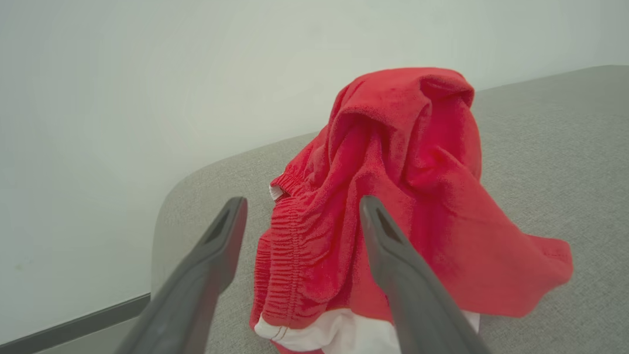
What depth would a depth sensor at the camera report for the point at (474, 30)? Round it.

20in.

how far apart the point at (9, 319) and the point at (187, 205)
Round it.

21in.

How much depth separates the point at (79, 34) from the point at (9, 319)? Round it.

6in.

